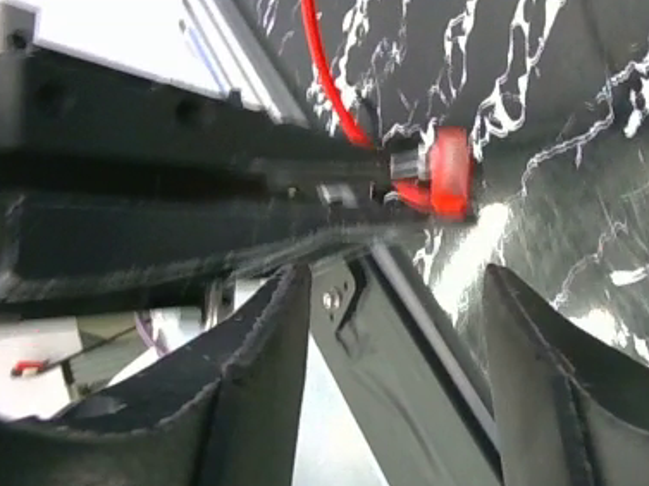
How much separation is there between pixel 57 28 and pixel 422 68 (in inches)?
18.77

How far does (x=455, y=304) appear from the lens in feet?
1.339

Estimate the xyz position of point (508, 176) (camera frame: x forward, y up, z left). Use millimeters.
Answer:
(347, 35, -97)

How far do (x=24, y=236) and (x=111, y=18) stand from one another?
0.632 metres

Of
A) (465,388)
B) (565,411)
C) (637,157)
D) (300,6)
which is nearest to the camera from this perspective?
(565,411)

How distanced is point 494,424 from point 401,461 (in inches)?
4.45

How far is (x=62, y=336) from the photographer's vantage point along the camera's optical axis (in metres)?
2.470

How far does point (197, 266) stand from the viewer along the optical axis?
176 millimetres

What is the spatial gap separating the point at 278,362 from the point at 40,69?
0.303 feet

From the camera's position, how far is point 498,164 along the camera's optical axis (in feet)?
1.154

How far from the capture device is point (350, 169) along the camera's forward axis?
0.604ft

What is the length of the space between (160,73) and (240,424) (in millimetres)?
770

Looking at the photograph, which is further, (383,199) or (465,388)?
(465,388)

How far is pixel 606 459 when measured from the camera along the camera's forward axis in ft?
0.202

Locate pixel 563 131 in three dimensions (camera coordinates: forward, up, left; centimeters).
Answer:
(30.7, 5.3, -11.4)

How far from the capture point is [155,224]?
172mm

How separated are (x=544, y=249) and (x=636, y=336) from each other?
2.48 inches

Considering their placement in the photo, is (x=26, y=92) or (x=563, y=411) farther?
(x=26, y=92)

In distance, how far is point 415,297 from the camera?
1.461ft

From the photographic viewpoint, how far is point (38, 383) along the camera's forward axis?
94.09 inches

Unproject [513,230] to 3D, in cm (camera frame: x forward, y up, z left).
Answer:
(35.1, 0.7, -10.1)

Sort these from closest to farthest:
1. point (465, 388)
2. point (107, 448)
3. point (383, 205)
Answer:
1. point (107, 448)
2. point (383, 205)
3. point (465, 388)

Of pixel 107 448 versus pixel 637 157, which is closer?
pixel 107 448
